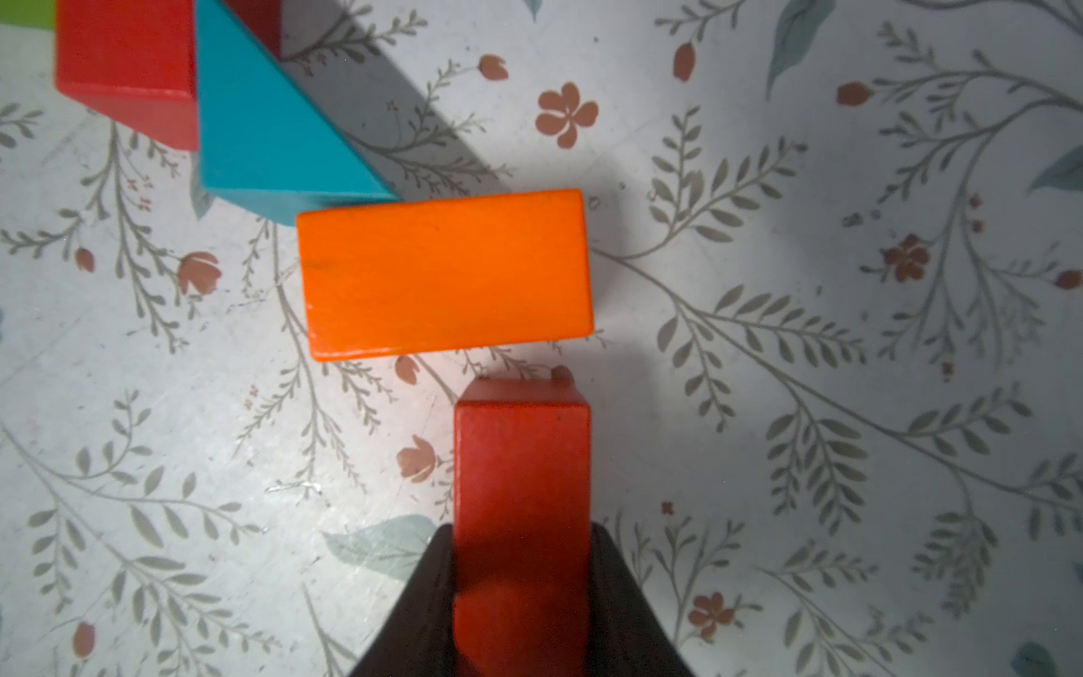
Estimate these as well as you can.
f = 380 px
1. Say the depth of the orange brick at (441, 273).
[A] 0.080 meters [B] 0.039 meters
[A]
2. At what distance from the camera does the red block at (520, 421) appear?
[A] 0.078 meters [B] 0.044 meters
[A]
